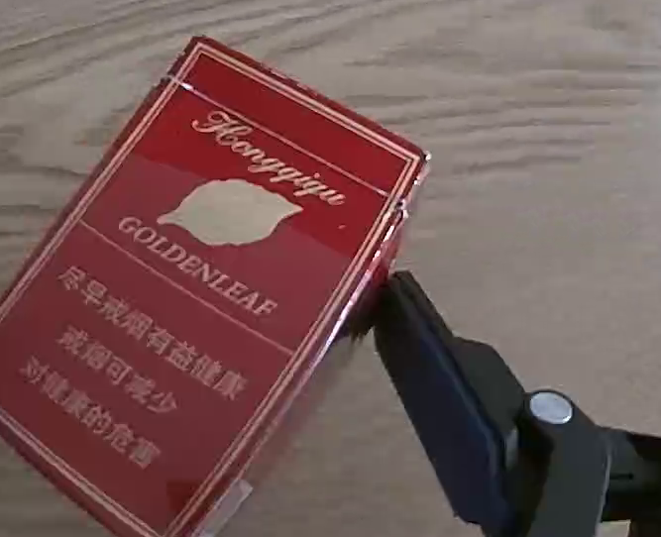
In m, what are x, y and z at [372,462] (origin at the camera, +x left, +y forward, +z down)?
(-0.012, 0.147, 0.048)

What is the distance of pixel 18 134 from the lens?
0.17 m

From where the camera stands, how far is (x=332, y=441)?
0.15 m

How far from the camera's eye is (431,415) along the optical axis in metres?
0.10

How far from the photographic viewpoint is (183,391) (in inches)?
3.88

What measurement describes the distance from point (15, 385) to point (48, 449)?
1.3cm

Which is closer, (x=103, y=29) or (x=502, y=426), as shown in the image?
(x=502, y=426)

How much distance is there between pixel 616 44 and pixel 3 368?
0.707ft

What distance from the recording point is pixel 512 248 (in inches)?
6.63

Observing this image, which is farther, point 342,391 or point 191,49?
point 342,391

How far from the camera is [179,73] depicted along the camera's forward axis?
0.379 feet

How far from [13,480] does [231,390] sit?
8.3 centimetres

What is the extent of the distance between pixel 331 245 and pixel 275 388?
0.03 meters

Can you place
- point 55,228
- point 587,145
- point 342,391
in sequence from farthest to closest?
point 587,145 > point 342,391 > point 55,228

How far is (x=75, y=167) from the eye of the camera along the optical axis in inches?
6.70

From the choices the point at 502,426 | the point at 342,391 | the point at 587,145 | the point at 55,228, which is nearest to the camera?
the point at 502,426

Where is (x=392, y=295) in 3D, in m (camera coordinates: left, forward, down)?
(-0.012, 0.119, 0.006)

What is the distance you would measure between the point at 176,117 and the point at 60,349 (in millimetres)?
50

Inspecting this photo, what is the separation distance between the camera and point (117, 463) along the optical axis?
0.309 ft

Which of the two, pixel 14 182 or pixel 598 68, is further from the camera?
pixel 598 68

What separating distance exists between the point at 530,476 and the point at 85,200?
90mm

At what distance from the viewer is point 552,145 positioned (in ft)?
0.59

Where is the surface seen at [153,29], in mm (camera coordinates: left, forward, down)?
(59, 190, -82)
